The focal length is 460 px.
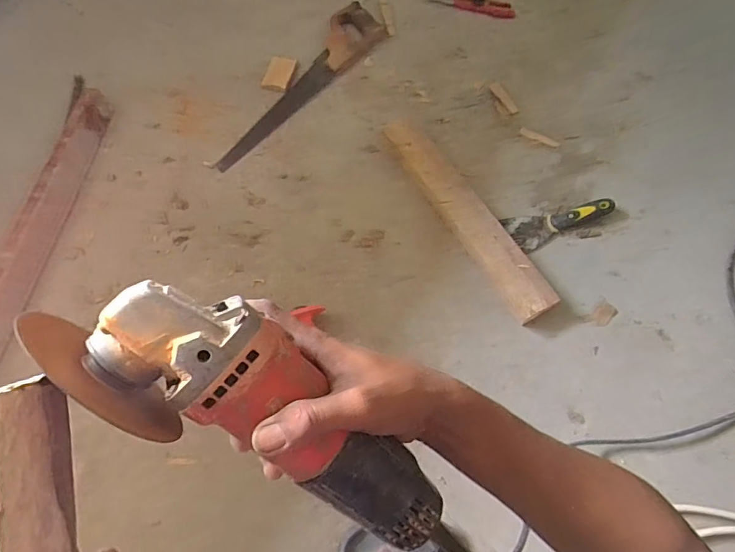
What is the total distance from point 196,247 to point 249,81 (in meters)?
0.358

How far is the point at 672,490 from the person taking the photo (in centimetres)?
61.8

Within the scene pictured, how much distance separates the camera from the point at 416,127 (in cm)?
81.7

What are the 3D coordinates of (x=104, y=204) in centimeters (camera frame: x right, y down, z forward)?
(-46.9, -12.8, 83.2)

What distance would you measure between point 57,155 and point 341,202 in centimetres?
49.6

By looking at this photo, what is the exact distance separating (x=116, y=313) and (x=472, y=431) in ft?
0.749

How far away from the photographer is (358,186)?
79.7 centimetres

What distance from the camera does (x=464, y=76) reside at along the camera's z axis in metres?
0.863

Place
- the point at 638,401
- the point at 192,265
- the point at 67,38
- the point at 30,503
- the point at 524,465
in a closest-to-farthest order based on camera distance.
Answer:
the point at 30,503 < the point at 524,465 < the point at 638,401 < the point at 192,265 < the point at 67,38

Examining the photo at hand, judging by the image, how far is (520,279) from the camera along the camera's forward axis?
0.688 meters

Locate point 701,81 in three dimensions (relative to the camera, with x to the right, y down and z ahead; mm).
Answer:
(593, -345, 810)

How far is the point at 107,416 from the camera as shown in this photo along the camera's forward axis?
8.32 inches

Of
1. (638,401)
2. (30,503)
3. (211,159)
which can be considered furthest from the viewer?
(211,159)

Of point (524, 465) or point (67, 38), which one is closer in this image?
point (524, 465)

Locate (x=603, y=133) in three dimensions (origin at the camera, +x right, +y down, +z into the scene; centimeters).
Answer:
(41.3, -24.9, 80.1)

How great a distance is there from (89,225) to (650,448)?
3.137 feet

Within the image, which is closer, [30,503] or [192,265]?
[30,503]

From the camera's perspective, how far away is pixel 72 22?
0.957m

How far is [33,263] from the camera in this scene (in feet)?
2.507

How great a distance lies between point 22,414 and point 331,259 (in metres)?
0.566

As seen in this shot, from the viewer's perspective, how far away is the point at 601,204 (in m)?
0.736

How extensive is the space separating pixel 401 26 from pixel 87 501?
0.968 meters
